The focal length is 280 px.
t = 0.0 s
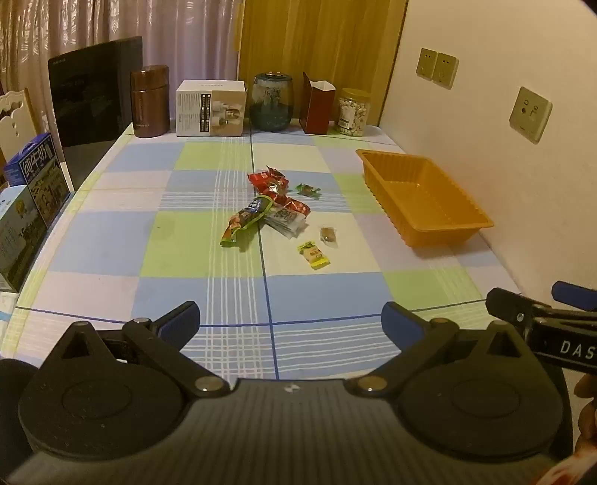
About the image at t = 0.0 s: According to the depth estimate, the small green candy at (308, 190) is 530 millimetres from the camera.
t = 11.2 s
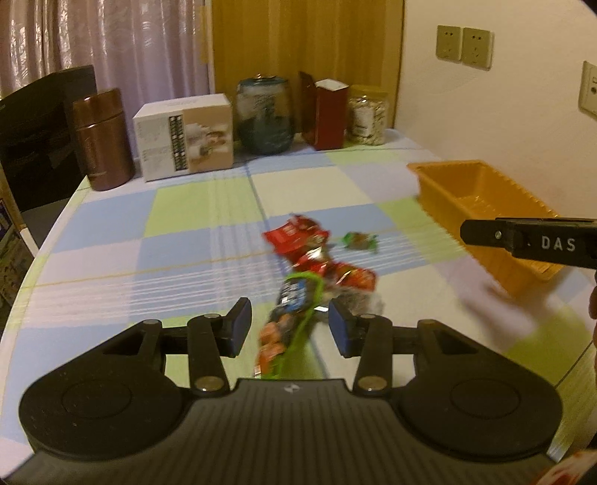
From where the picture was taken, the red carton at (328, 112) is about 537 millimetres away.
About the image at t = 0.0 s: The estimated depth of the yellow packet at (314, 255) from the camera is 400 millimetres.
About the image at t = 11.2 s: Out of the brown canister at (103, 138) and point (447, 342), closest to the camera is point (447, 342).
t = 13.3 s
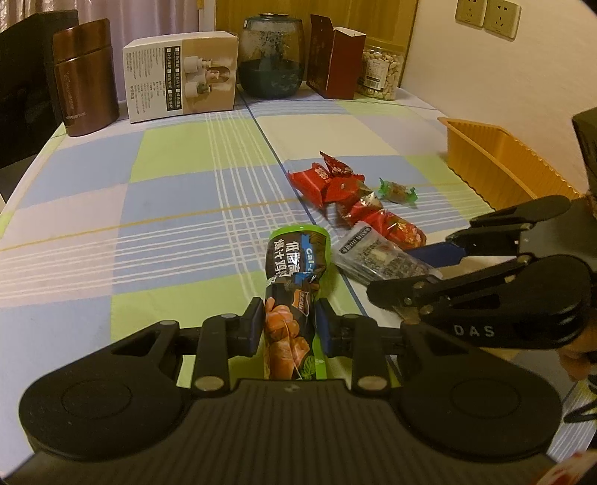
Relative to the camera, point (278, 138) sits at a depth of 365 millimetres.
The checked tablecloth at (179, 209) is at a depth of 247 millimetres.
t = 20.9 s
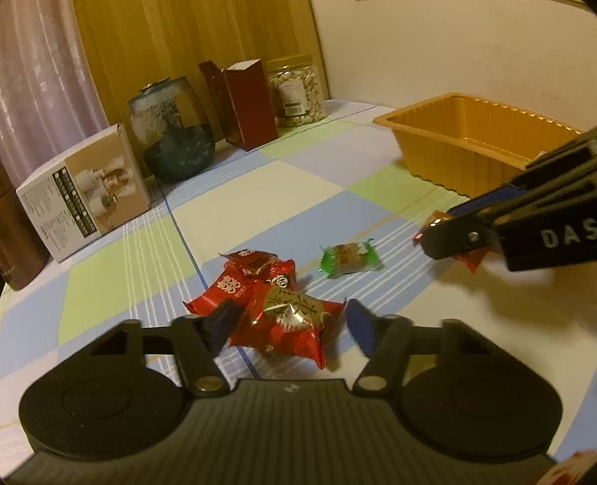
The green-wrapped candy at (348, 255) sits 198 millimetres from the camera.
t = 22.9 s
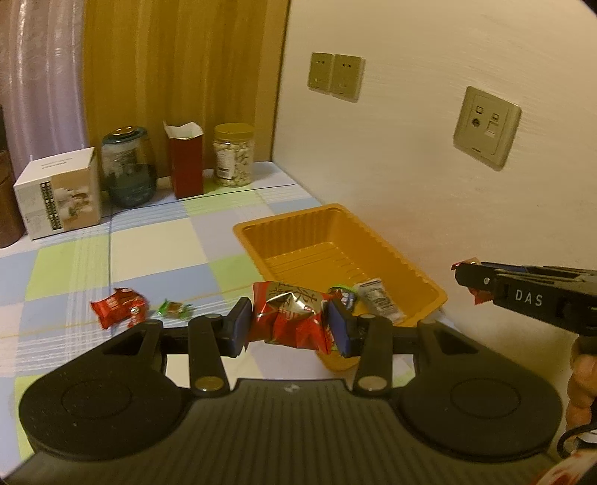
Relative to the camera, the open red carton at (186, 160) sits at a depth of 546 millimetres.
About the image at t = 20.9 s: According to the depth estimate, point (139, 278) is 254 millimetres from the camera.
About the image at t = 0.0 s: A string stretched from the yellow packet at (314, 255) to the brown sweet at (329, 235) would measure 62 millimetres.
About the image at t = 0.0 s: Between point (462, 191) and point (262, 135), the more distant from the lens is point (262, 135).
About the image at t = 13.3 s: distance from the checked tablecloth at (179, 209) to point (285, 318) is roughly 164 millimetres
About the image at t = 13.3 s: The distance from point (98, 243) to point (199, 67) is 310 millimetres.
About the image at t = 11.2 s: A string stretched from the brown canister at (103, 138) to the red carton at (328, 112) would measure 456 millimetres.
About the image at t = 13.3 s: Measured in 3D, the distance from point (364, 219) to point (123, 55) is 407 millimetres.
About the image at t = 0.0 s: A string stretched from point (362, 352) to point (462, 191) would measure 420 millimetres.
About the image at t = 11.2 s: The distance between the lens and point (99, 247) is 335 millimetres.
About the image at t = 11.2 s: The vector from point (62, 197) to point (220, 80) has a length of 584 millimetres.
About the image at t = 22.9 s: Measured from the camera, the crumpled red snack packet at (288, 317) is 138 millimetres away.
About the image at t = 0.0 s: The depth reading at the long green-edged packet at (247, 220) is 422 millimetres.
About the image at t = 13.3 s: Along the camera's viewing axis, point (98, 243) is 207 millimetres out.
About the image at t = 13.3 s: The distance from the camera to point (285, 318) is 137 millimetres.
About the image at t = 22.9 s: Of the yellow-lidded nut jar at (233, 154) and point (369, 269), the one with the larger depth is the yellow-lidded nut jar at (233, 154).
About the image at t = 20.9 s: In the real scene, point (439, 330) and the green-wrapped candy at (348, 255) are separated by 116 millimetres, point to point.
